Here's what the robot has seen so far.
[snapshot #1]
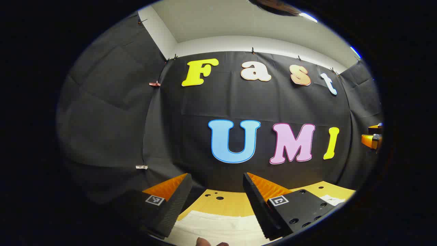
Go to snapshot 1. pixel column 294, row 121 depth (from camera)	23 inches
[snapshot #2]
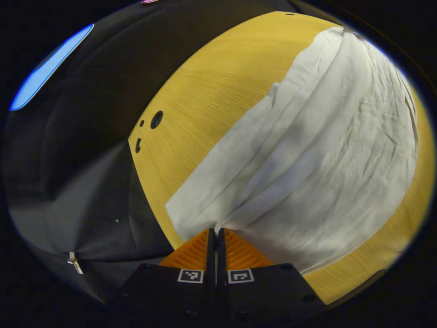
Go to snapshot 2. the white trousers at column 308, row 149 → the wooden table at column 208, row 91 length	8 inches
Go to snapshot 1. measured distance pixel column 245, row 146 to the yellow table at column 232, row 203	18 inches
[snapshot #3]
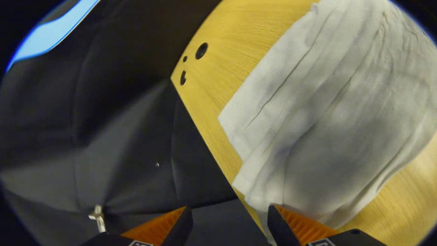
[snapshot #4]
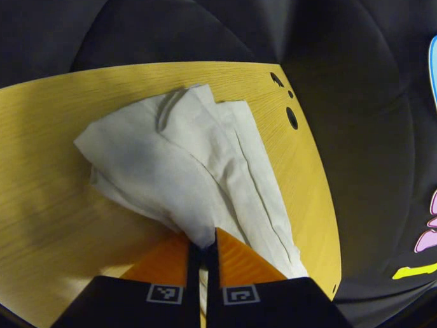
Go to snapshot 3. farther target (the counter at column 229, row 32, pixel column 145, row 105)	pixel column 145, row 105
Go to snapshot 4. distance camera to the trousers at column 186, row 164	5 inches
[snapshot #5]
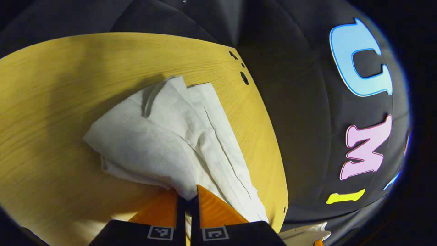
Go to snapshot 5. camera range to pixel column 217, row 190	7 inches
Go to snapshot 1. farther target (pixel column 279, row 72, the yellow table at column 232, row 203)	pixel column 279, row 72
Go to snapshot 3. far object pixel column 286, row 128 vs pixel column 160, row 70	pixel column 160, row 70
